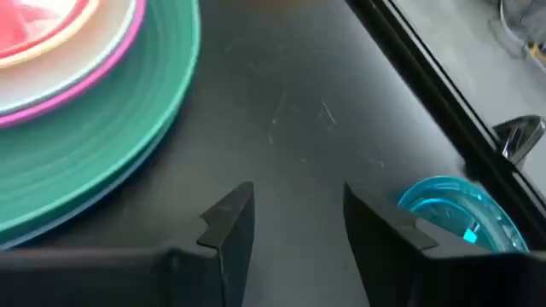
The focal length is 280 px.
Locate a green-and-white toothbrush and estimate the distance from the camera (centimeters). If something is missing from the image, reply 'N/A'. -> N/A
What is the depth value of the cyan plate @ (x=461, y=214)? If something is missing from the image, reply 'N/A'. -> About 25.2 cm.
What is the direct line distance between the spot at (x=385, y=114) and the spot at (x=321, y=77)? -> About 7.3 cm.
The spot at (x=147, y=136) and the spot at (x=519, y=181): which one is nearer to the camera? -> The spot at (x=147, y=136).
